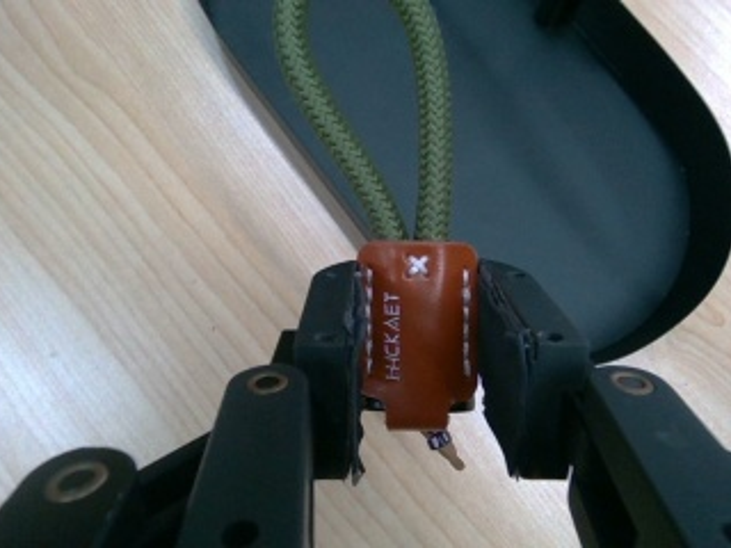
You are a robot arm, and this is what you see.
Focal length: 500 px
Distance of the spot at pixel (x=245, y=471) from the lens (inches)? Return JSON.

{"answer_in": 2.1}

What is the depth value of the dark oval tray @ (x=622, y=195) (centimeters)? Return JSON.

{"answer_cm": 23.6}

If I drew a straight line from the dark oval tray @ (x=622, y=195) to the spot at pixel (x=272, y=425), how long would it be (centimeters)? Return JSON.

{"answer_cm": 22.9}

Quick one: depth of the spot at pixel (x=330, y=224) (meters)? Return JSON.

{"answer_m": 0.237}

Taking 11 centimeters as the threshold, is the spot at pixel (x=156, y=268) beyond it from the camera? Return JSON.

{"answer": true}

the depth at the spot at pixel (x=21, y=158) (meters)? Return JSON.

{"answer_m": 0.242}

